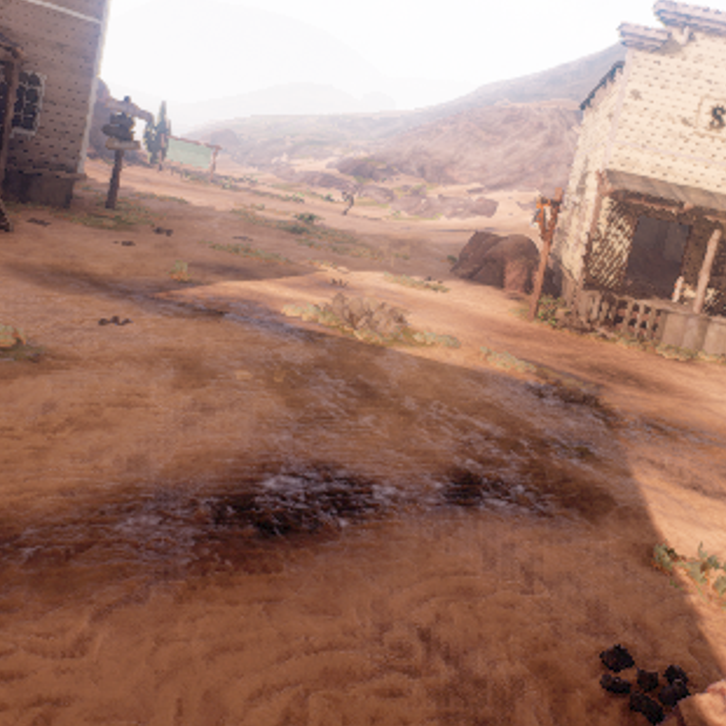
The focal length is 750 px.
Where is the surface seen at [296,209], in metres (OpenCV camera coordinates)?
(-3.15, -7.83, 37.66)

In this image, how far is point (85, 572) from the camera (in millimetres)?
5339

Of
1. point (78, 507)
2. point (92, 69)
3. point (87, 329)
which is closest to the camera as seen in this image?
point (78, 507)

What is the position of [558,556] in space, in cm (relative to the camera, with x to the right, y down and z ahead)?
(171, 163, 652)

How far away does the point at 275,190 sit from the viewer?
4961cm

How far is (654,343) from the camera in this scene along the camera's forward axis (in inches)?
726

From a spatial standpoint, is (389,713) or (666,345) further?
(666,345)

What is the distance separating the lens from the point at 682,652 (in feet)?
17.5

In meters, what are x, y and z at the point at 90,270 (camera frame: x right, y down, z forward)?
(-4.75, -1.76, 14.18)

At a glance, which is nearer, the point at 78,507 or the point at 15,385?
the point at 78,507

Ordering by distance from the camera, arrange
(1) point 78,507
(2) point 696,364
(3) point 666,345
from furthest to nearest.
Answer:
(3) point 666,345 → (2) point 696,364 → (1) point 78,507

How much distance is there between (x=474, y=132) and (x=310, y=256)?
1574 inches

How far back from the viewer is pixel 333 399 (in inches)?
380

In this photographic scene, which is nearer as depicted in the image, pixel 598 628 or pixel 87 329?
pixel 598 628

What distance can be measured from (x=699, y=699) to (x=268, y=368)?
691 cm

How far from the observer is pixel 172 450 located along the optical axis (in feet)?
24.2

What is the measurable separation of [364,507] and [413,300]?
37.7ft

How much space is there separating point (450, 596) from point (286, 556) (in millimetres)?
1238

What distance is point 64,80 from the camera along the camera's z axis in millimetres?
19698

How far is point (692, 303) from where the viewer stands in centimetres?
1989

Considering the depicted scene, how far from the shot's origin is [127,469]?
6.88 m

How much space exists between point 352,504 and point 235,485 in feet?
3.32

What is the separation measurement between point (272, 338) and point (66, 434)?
470 centimetres
